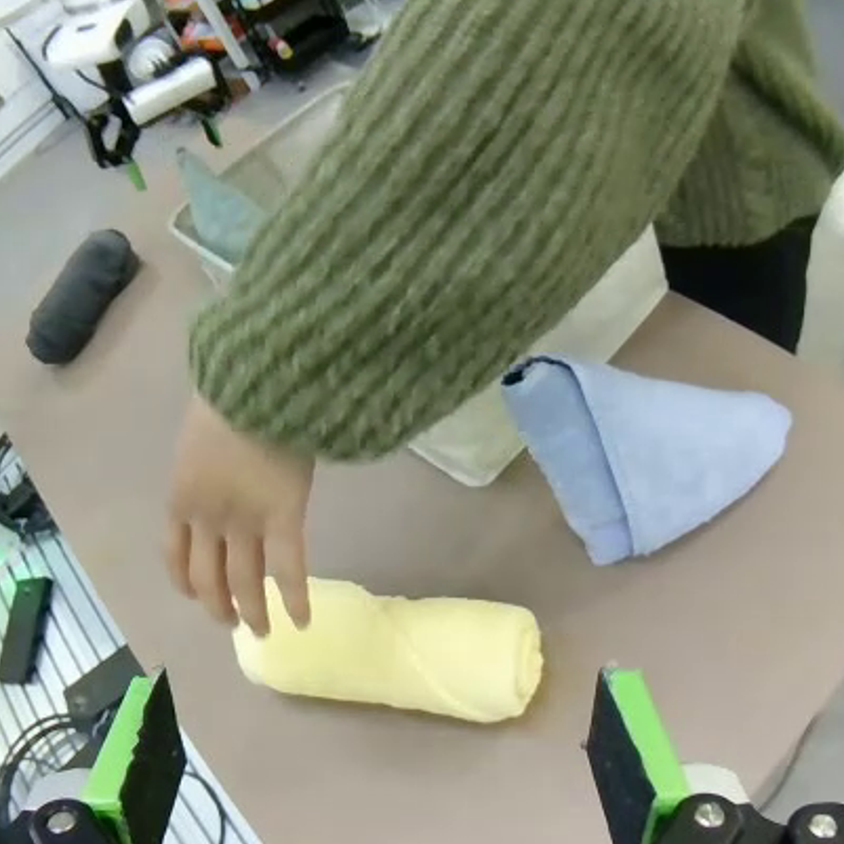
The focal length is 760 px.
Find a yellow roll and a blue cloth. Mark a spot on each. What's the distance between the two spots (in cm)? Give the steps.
Yellow roll: at (443, 655), depth ≈ 50.0 cm
Blue cloth: at (645, 455), depth ≈ 48.3 cm
Gap in the image plane ≈ 18.9 cm
Depth gap = 50.0 − 48.3 = 1.7 cm
Distance = √(gap in the image plane² + depth gap²) = √(18.9² + 1.7²) = 19.0 cm
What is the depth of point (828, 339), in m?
1.541
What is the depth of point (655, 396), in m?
0.478
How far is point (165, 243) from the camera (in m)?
1.031
